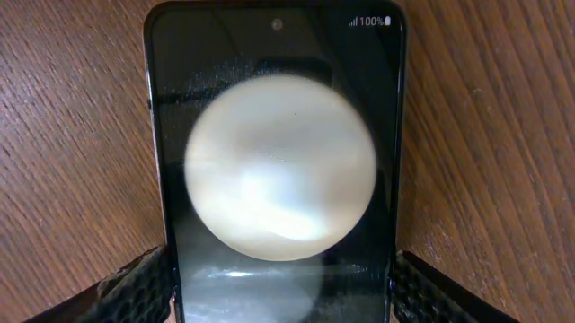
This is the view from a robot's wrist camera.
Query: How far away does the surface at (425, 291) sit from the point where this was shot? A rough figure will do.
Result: Roughly 3 in.
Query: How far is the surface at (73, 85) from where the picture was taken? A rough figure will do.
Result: Roughly 4 in.
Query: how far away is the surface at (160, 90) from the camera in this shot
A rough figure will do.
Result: Roughly 3 in.
